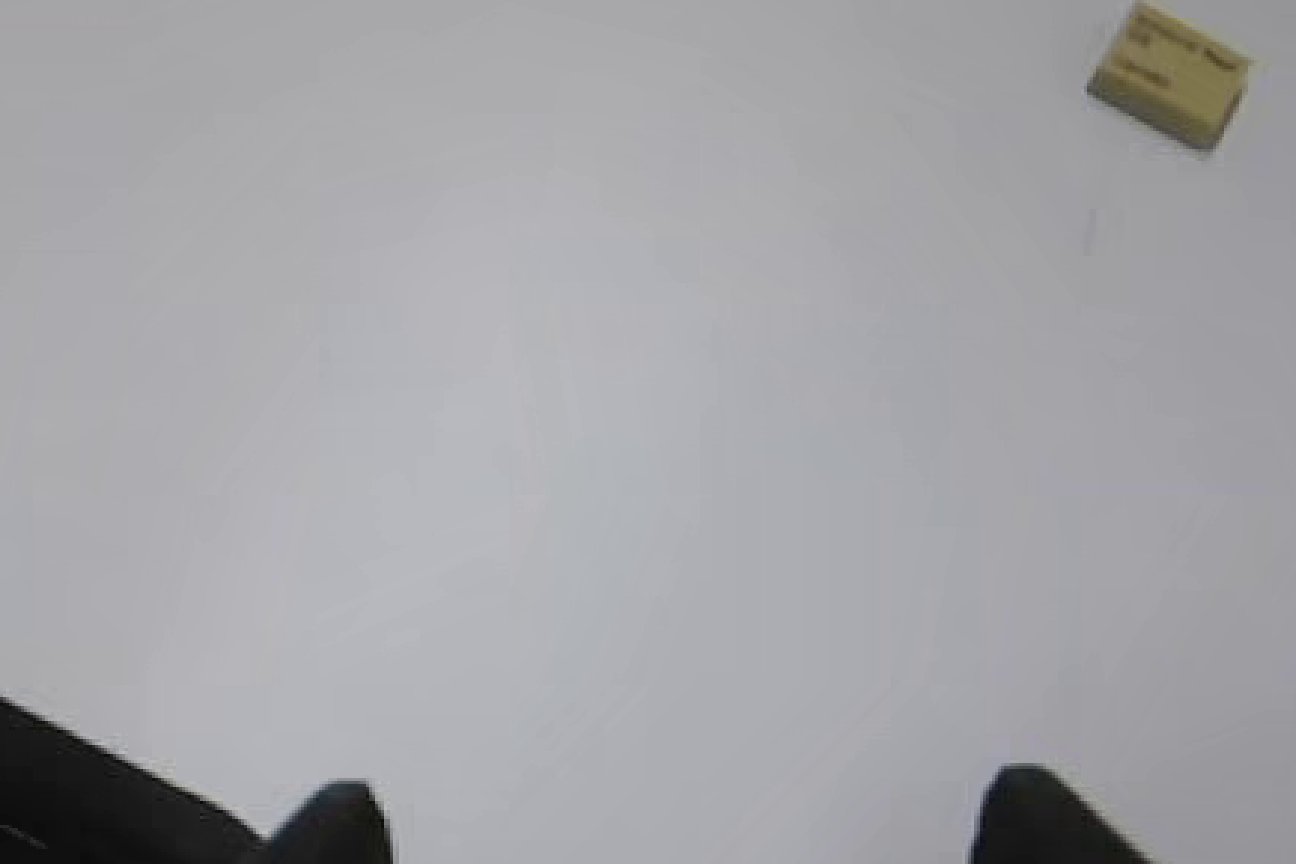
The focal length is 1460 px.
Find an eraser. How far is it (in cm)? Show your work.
Location: (1166, 72)
Opposite edges: (1113, 46), (1231, 109)
Span in pixels = √((1231 − 1113)² + (109 − 46)²) = 134 px
Real span ≈ 3.1 cm
Distance from the camera = focal length × real span / span in pixels = 1460 × 3.1 / 134 = 33.8 cm
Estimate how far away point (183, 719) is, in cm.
31.5
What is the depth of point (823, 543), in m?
0.33
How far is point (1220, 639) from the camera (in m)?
0.33
